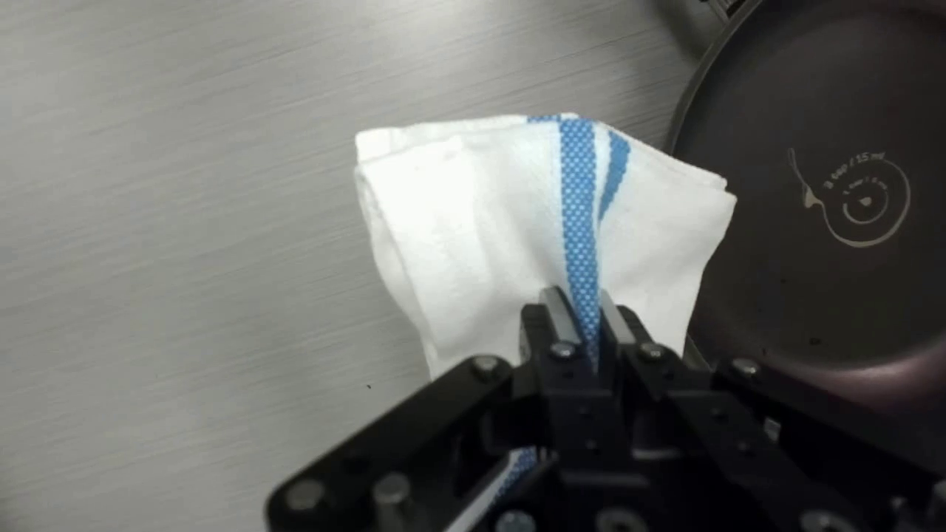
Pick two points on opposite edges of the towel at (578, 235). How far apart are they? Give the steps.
Physical size ≈ 12.3 cm
Edge pixels: (374, 255), (729, 221)
Size in the image = sqrt((729 - 374)^2 + (255 - 221)^2) = 357 px
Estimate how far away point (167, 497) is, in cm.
40.6
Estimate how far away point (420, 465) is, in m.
0.093
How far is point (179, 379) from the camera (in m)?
0.388
